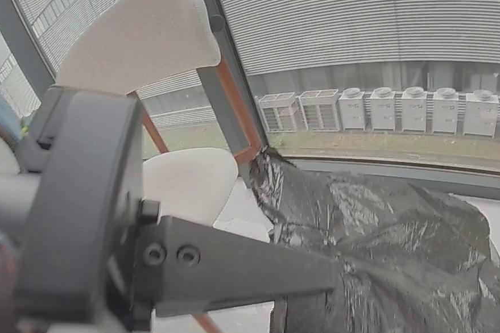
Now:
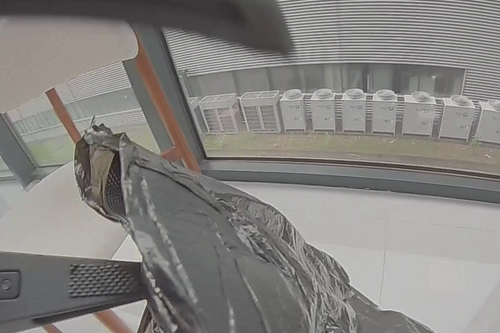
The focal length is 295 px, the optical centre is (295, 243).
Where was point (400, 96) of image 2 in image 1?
[461, 95]
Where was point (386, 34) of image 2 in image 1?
[446, 33]
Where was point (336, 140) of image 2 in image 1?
[395, 140]
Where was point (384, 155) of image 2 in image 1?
[445, 155]
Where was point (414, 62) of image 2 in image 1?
[474, 60]
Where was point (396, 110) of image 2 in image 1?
[458, 109]
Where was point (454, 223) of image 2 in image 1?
out of view
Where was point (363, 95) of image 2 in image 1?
[424, 93]
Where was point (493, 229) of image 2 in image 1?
out of view
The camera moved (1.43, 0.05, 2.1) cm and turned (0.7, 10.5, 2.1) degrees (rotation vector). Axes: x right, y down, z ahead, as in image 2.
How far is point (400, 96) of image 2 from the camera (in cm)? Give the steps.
Match in image 1: (461, 95)
Lens distortion: too large to triangulate
Depth ≈ 81.4 cm
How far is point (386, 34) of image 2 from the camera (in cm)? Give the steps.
Match in image 1: (446, 33)
Lens distortion: too large to triangulate
Depth ≈ 69.0 cm
